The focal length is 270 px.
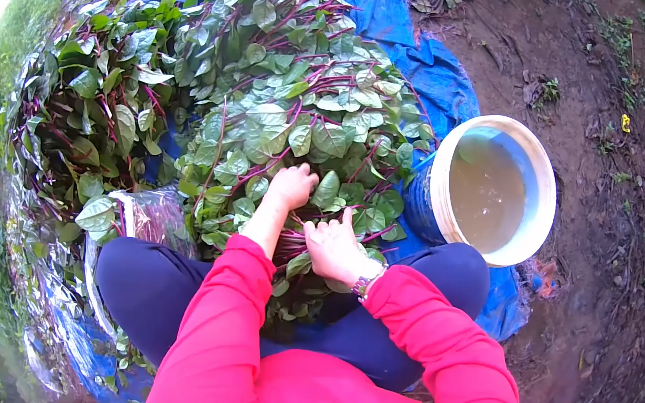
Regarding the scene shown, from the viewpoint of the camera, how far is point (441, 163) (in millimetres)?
447

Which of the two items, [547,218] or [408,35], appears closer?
[547,218]

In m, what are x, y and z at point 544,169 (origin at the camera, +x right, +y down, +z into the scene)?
(0.489, -0.064, 0.450)

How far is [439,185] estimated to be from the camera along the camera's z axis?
441 millimetres

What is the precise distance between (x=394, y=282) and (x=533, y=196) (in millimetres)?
456

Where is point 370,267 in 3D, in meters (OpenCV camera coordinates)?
(0.065, 0.091, 0.358)

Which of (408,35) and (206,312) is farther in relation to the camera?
(408,35)

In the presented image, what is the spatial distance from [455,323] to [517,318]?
2.302 ft

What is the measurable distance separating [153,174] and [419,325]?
2.557 feet

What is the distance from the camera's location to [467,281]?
342mm

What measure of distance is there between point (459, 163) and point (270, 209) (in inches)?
16.08

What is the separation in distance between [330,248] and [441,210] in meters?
0.21

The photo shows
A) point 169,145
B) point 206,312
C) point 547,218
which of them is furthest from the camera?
point 169,145

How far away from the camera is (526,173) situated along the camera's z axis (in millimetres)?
518

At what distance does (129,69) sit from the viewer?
1.522ft

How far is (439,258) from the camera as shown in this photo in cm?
37.3

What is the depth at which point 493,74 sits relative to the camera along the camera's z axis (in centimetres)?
79.7

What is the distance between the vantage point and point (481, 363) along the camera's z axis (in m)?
0.23

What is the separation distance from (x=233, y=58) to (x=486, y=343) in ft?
2.55

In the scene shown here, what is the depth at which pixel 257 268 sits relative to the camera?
353 mm

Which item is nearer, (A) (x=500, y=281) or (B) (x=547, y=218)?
(B) (x=547, y=218)

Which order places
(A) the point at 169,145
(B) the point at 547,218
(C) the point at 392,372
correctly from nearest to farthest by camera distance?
1. (C) the point at 392,372
2. (B) the point at 547,218
3. (A) the point at 169,145

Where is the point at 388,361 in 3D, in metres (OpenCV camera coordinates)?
(0.099, 0.250, 0.360)
